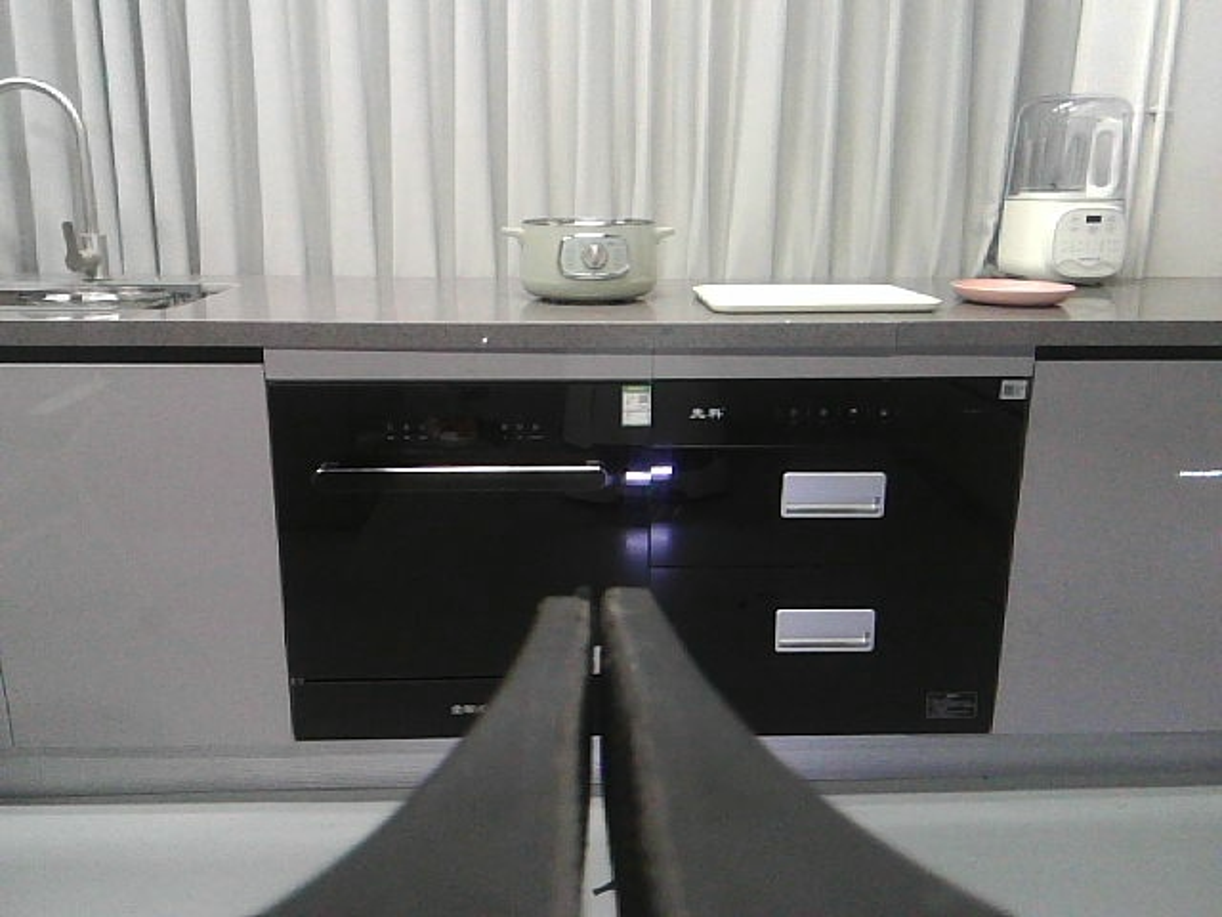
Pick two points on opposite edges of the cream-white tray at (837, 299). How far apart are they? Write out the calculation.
Actual size ≈ 39.0 cm
Opposite edges: (695, 299), (938, 299)
Size in the image = 938 − 695 = 243 px
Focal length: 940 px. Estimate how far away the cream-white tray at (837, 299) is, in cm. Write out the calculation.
Distance = focal length × actual size ÷ size in the image = 940 × 39.0 ÷ 243 = 150.9 cm
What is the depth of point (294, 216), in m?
1.988
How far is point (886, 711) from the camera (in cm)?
160.0
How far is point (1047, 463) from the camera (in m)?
1.481
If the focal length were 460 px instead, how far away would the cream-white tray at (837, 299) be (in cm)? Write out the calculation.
Distance = focal length × actual size ÷ size in the image = 460 × 39.0 ÷ 243 = 73.8 cm
